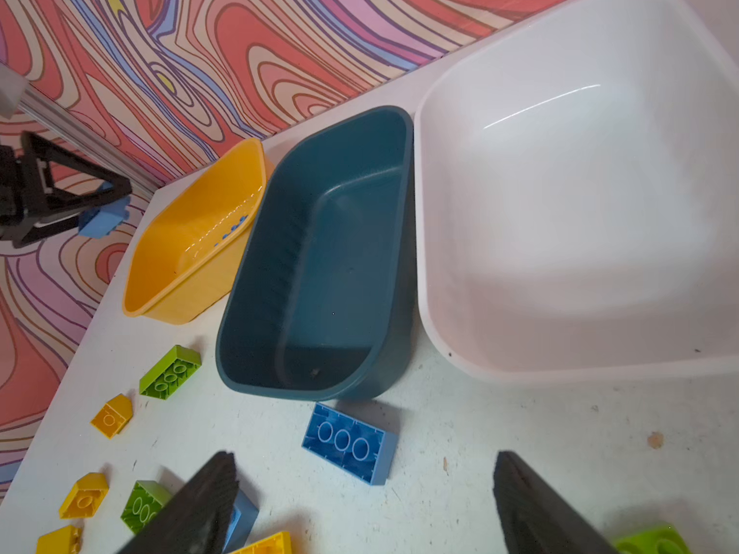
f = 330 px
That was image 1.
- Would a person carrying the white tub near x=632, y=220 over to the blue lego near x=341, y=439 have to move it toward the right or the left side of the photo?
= left
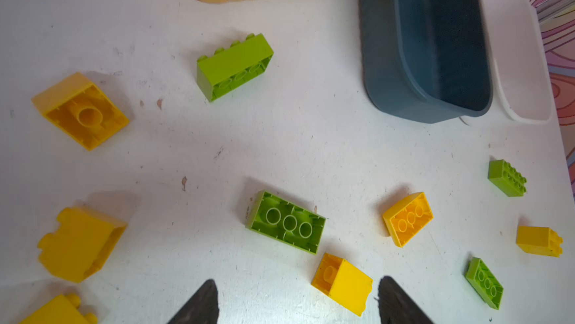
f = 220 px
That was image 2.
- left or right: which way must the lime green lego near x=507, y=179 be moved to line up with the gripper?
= left
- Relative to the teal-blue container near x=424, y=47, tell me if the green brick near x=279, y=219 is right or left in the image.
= left
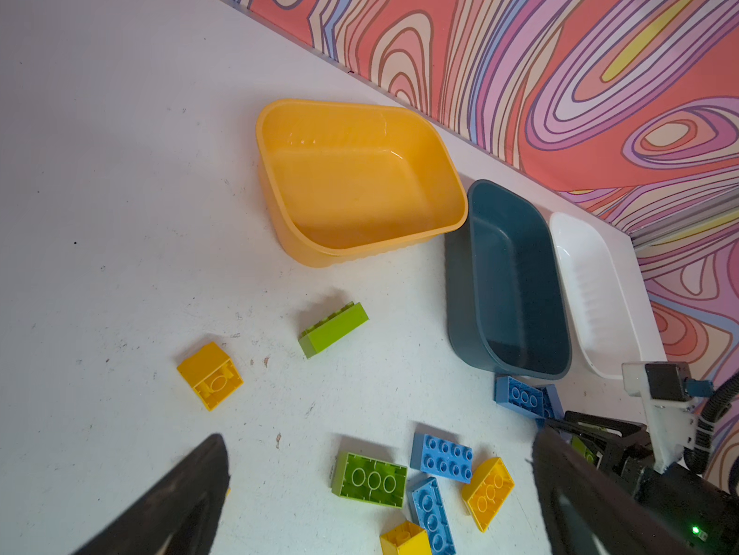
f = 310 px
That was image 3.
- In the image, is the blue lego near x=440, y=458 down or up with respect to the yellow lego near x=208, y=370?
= down
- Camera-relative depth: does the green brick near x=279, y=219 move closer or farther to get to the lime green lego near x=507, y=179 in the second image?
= farther
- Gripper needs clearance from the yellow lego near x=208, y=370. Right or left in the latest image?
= right
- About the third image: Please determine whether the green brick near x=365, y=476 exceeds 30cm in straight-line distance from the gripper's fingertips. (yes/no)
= no
